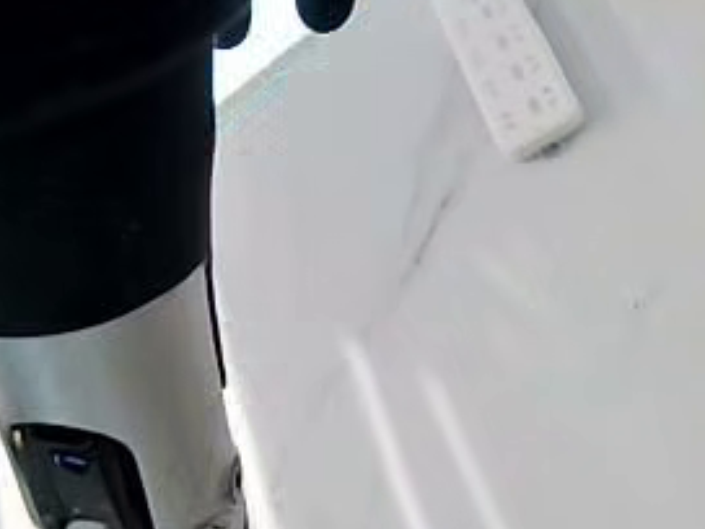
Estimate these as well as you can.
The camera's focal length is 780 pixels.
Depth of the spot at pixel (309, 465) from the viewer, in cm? 73.6 cm
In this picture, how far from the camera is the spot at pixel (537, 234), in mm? 723 mm
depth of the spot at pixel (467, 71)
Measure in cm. 80.9 cm
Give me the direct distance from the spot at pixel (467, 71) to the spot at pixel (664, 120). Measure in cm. 18.5 cm
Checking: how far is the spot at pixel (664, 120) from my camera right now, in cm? 70.8 cm
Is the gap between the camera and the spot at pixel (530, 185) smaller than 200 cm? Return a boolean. True
